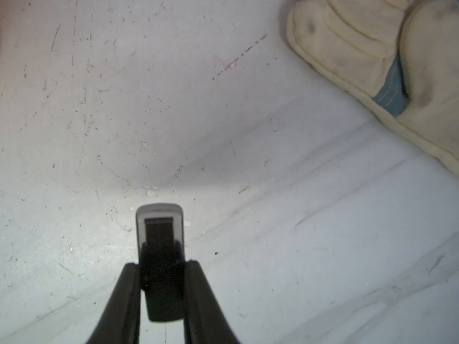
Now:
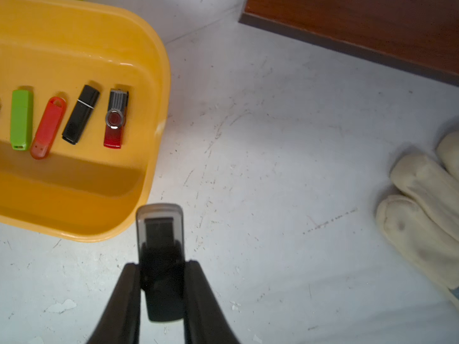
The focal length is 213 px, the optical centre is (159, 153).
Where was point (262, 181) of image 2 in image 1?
[151, 22]
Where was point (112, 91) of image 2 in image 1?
out of view
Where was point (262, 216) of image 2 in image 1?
[160, 69]
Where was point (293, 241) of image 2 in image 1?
[203, 91]
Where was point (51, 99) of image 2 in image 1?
out of view
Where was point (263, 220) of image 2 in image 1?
[162, 73]
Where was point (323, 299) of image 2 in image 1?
[248, 152]
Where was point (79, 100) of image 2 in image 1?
out of view
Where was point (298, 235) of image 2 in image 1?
[207, 83]
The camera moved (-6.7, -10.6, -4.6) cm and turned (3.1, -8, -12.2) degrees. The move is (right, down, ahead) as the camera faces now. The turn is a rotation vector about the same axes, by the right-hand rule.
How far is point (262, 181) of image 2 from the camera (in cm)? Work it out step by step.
Same point in image 1: (151, 22)
Lens distortion: small, but non-square pixels can throw off triangulation
Estimated depth: about 21.1 cm
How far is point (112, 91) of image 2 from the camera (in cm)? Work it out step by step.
Same point in image 1: out of view, so can't triangulate
Estimated depth: about 21.0 cm
